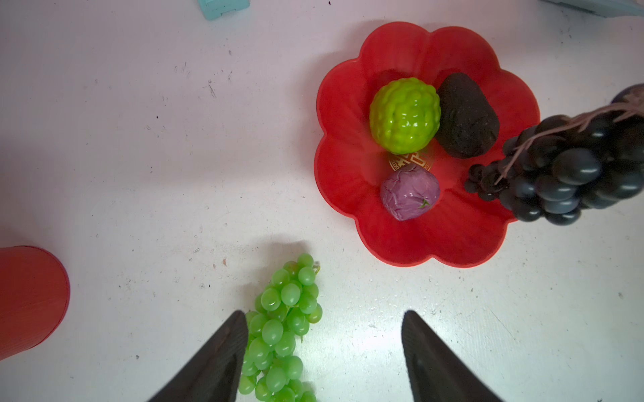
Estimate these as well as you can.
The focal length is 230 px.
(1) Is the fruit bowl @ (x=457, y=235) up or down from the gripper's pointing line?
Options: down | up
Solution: down
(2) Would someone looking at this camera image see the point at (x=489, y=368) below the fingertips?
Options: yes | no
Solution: yes
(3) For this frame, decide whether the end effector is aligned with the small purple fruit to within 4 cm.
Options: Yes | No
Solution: No
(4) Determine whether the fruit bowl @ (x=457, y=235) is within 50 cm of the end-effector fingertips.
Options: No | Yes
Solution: Yes
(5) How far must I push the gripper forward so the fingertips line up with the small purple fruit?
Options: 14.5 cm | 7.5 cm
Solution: 14.5 cm
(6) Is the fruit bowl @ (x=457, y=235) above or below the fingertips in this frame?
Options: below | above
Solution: above
